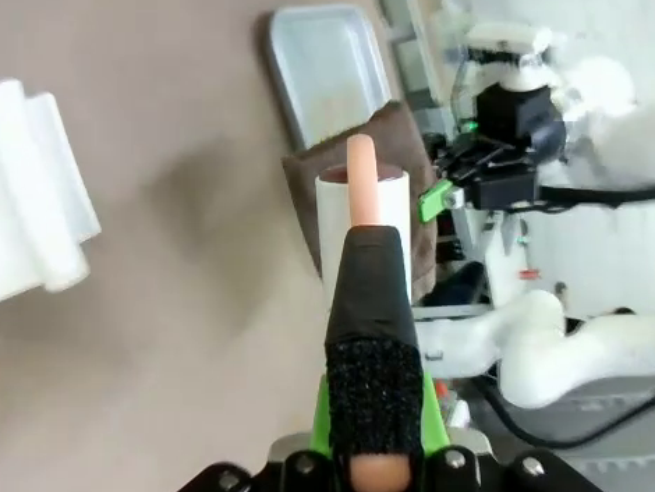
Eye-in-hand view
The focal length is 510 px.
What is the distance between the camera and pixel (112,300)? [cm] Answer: 36.1 centimetres
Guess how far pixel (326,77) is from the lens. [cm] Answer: 68.2 centimetres
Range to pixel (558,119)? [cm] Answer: 44.3 centimetres
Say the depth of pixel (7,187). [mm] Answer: 216 millimetres
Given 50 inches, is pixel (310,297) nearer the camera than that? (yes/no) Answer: yes
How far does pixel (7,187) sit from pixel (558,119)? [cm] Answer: 45.3 centimetres
